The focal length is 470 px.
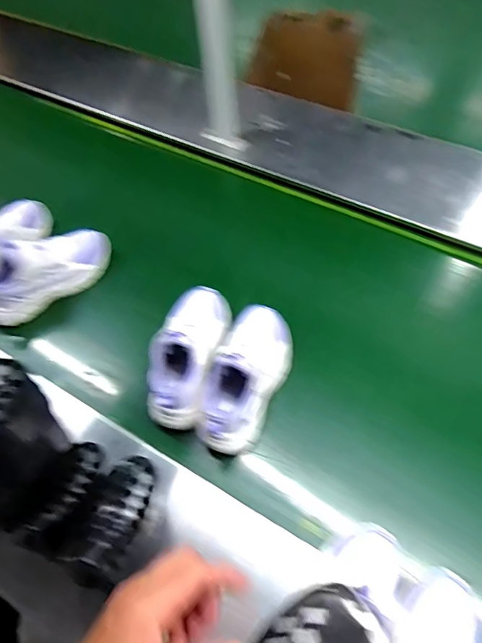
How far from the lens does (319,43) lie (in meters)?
1.691

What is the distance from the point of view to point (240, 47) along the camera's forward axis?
7.908 ft

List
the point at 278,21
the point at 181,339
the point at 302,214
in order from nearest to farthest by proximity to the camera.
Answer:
the point at 181,339 → the point at 302,214 → the point at 278,21

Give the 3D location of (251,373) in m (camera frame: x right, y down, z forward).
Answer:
(0.014, 0.068, 0.618)

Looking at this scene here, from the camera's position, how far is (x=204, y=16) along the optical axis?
0.790m

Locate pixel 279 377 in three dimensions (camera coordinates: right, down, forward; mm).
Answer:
(58, 84, 706)

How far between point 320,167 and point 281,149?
3.66 inches

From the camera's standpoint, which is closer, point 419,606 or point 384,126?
point 419,606

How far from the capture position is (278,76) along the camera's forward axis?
67.96 inches

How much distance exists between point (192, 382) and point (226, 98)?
578mm

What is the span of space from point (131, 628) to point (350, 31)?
6.403 ft

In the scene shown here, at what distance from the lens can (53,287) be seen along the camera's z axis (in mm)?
864

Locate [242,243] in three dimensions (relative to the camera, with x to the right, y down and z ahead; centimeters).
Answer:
(0.3, -19.0, 113.5)

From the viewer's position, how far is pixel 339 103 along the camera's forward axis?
1827 millimetres

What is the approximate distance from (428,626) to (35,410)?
48.5 centimetres

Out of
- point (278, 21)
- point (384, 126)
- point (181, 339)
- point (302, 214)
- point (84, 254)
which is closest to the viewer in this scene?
point (181, 339)

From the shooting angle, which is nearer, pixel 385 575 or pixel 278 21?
pixel 385 575

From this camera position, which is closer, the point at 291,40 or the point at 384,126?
the point at 384,126

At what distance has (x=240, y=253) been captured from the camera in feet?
3.767

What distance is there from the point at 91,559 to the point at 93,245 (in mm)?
584

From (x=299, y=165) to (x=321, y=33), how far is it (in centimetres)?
95.9

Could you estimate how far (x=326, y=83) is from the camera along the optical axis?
1.775 m

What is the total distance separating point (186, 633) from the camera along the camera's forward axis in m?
0.342
